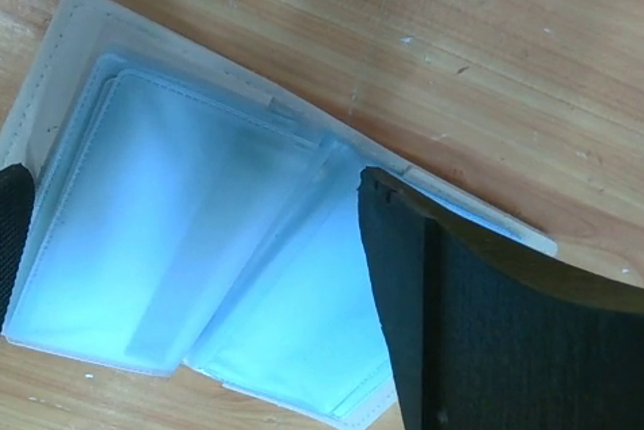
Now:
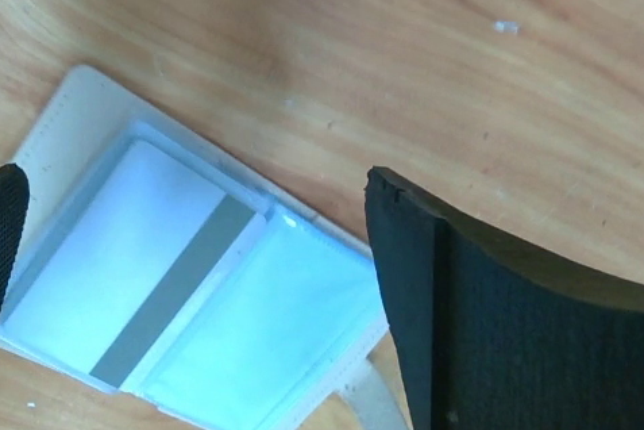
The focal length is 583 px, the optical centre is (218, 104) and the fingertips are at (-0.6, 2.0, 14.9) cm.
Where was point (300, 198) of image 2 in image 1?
[412, 159]
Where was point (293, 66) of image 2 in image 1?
out of view
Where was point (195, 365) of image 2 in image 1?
[252, 345]
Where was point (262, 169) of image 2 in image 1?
[360, 125]
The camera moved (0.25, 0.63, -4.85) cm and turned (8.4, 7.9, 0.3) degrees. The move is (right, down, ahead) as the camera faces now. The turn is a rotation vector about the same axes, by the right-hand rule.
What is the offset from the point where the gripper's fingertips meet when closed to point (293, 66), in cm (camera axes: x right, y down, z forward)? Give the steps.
Same point in image 1: out of view, so can't triangulate
Estimated depth ≈ 19.9 cm
Right of the camera = (x − centre x) × depth / focal length = (293 − 218) × 19.9 / 583 = 2.6 cm
Down from the camera = (y − centre y) × depth / focal length = (66 − 104) × 19.9 / 583 = -1.3 cm
From the fingertips = (right, down, depth) − fingertips = (2.6, -1.3, 19.9) − (-0.6, 2.0, 14.9) = (3.2, -3.3, 5.0) cm
Would closing now pinch that exact spot? no
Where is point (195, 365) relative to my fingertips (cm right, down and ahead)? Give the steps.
Same point in image 1: (252, 345)
Lens distortion: small
With the camera's turn undone = (252, 345) rotated by (-8.4, -7.9, -0.3) degrees = (172, 453)
Disparity in y = 453 − 365 = 88 px
Pixels from centre = 453 − 104 = 349 px
Depth = (focal length × move down − pixels from centre × move ahead) / disparity = (583 × 0.63 − 349 × (-4.85)) / 88 = (367.29 − (-1692.65)) / 88 = 2059.94 / 88 = 23.4 cm
Right of the camera = (x − centre x) × depth / focal length = (195 − 218) × 23.4 / 583 = -0.9 cm
Down from the camera = (y − centre y) × depth / focal length = (365 − 104) × 23.4 / 583 = 10.5 cm
From the fingertips = (right, down, depth) − fingertips = (-0.9, 10.5, 23.4) − (-0.6, 2.0, 14.9) = (-0.3, 8.5, 8.5) cm
Would closing now pinch that exact spot? no
